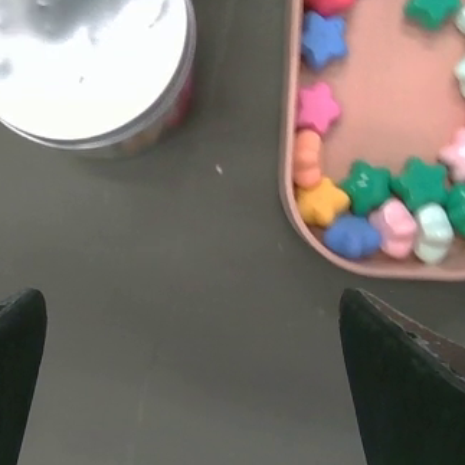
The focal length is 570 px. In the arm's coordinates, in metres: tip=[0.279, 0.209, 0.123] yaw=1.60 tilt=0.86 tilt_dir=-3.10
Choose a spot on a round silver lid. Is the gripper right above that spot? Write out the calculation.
Round silver lid: at (69, 7)
Going straight down, the gripper lands at: (199, 267)
Gap right in the image ≈ -0.043 m
Gap up in the image ≈ 0.094 m
Image right, in the arm's axes = (cos(yaw), sin(yaw)) = (cos(1.60), sin(1.60)) = (-0.029, 1.000)
Image up, in the arm's axes = (-sin(yaw), cos(yaw)) = (-1.000, -0.029)
Move = gap right * image right + gap up * image up = -0.043 * (-0.029, 1.000) + 0.094 * (-1.000, -0.029) = (-0.093, -0.046) m
Target = tip + move = (0.279, 0.209) + (-0.093, -0.046) = (0.186, 0.163) m
Distance to move = sqrt((-0.093)^2 + (-0.046)^2) = 0.104 m
Lined up (within 0.02 m)? 0.104 >= 0.02, so no
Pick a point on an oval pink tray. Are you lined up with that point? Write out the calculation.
Oval pink tray: at (396, 89)
Going straight down, the gripper lands at: (199, 267)
Gap right in the image ≈ 0.088 m
Gap up in the image ≈ 0.079 m
Image right, in the arm's axes = (cos(yaw), sin(yaw)) = (cos(1.60), sin(1.60)) = (-0.029, 1.000)
Image up, in the arm's axes = (-sin(yaw), cos(yaw)) = (-1.000, -0.029)
Move = gap right * image right + gap up * image up = 0.088 * (-0.029, 1.000) + 0.079 * (-1.000, -0.029) = (-0.082, 0.086) m
Target = tip + move = (0.279, 0.209) + (-0.082, 0.086) = (0.197, 0.295) m
Distance to move = sqrt((-0.082)^2 + 0.086^2) = 0.119 m
Lined up (within 0.02 m)? 0.119 >= 0.02, so no
